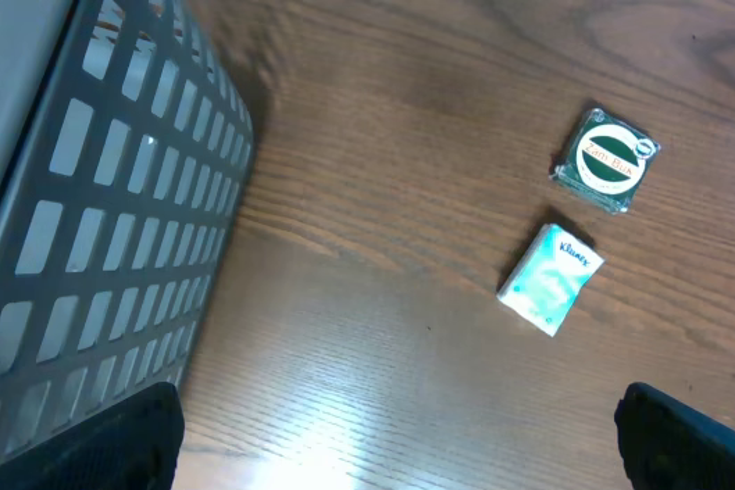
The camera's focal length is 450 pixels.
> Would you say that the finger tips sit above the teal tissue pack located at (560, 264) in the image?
no
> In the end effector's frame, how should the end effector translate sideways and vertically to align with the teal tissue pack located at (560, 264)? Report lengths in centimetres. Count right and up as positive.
(13, -9)
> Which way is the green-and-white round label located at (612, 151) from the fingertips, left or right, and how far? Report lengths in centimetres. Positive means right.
17
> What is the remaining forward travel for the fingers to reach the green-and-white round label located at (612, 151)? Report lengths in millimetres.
288
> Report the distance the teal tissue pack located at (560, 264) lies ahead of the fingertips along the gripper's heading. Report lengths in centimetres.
24
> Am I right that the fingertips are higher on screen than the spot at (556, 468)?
yes
